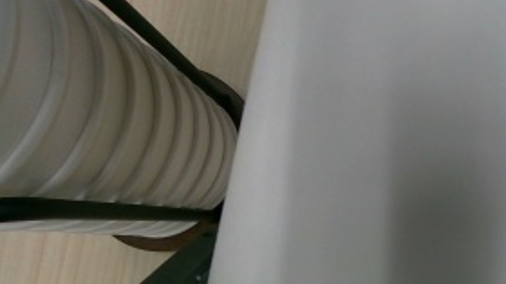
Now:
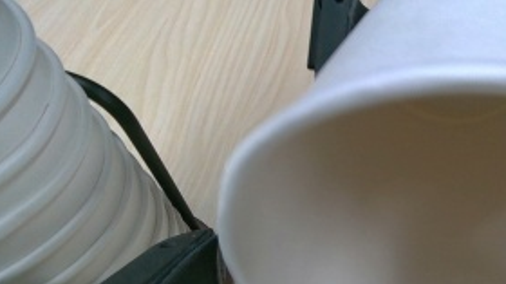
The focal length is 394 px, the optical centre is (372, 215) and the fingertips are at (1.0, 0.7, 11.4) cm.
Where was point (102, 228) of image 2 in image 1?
[86, 116]
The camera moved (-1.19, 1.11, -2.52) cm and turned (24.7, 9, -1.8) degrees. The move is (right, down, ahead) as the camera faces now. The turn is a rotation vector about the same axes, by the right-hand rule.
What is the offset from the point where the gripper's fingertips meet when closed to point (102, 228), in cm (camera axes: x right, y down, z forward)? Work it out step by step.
Same point in image 1: (86, 116)
Lens distortion: small
With the camera's turn undone = (86, 116) rotated by (-24.7, -9, 1.8) degrees = (-13, 276)
Disparity in x = -13 − 102 = -115 px
Pixels from centre = -13 − 372 = -385 px
Depth = (focal length × move right − pixels from centre × move ahead) / disparity = (394 × (-1.19) − (-385) × (-2.52)) / (-115) = (-468.86 − 970.2) / (-115) = -1439.06 / (-115) = 12.5 cm
Right of the camera = (x − centre x) × depth / focal length = (102 − 372) × 12.5 / 394 = -8.6 cm
Down from the camera = (y − centre y) × depth / focal length = (228 − 215) × 12.5 / 394 = 0.4 cm
From the fingertips = (right, down, depth) − fingertips = (-8.6, 0.4, 12.5) − (1.0, 0.7, 11.4) = (-9.6, -0.3, 1.1) cm
Between the fingers? no
